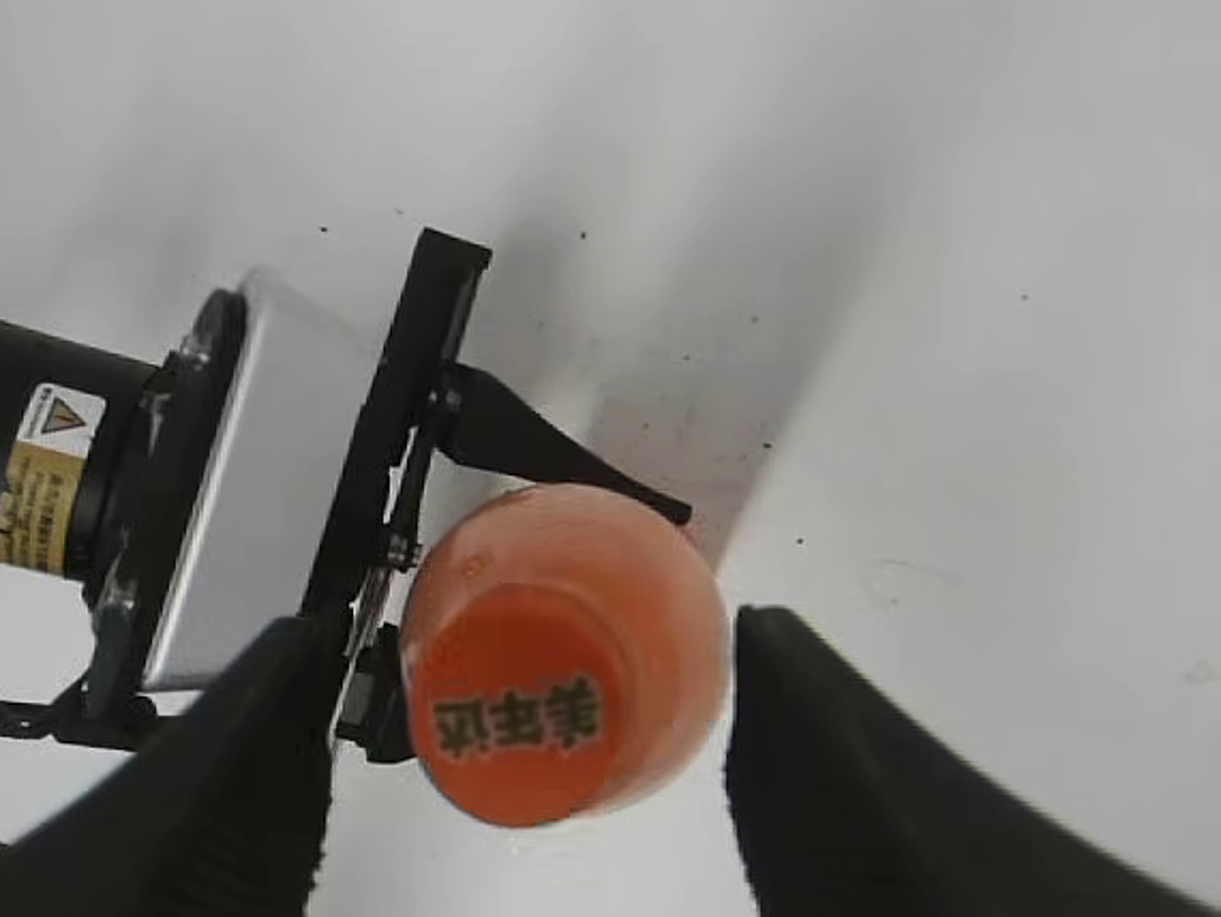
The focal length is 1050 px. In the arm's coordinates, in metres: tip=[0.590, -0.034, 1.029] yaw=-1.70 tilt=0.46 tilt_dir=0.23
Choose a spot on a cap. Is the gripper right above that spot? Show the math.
Cap: at (515, 727)
Spot straight below the gripper: (542, 678)
Gap right in the image ≈ -0.004 m
Gap up in the image ≈ -0.007 m
Image right, in the arm's axes = (cos(yaw), sin(yaw)) = (cos(-1.70), sin(-1.70)) = (-0.129, -0.992)
Image up, in the arm's axes = (-sin(yaw), cos(yaw)) = (0.992, -0.129)
Move = gap right × image right + gap up × image up = -0.004 × (-0.129, -0.992) + (-0.007) × (0.992, -0.129) = (-0.006, 0.005) m
Goal = tip + move = (0.590, -0.034) + (-0.006, 0.005) = (0.584, -0.029) m
Distance to move = √((-0.006)² + 0.005²) = 0.008 m
Lined up (within 0.02 m)? 0.008 < 0.02, so yes
